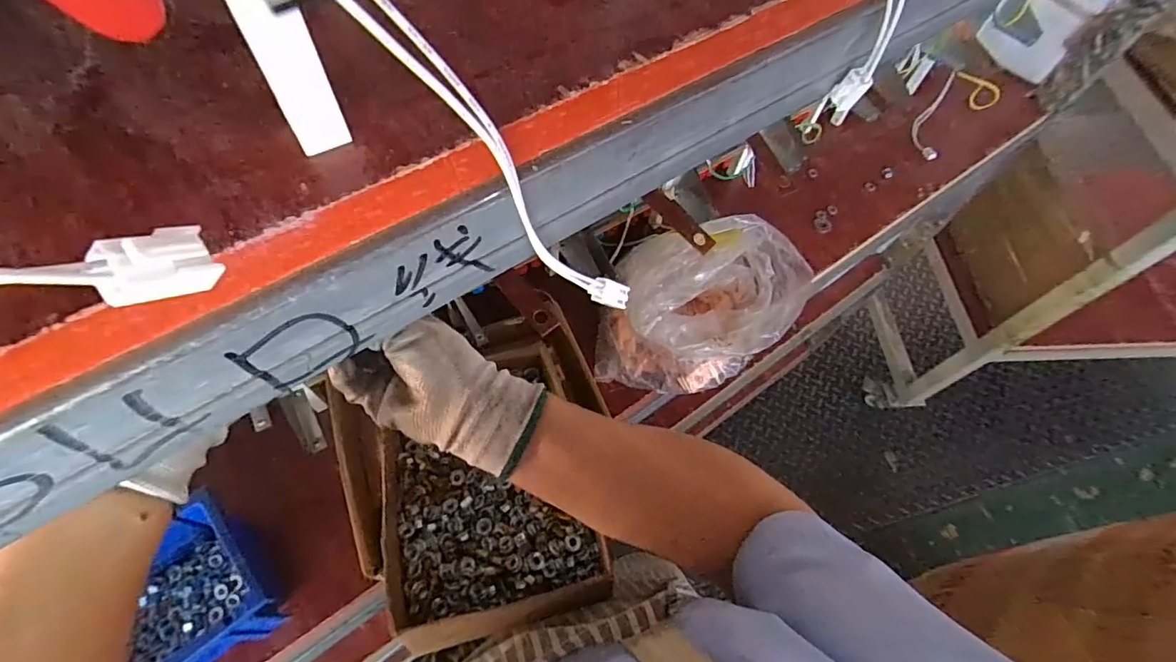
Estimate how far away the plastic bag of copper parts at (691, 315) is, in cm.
50.9
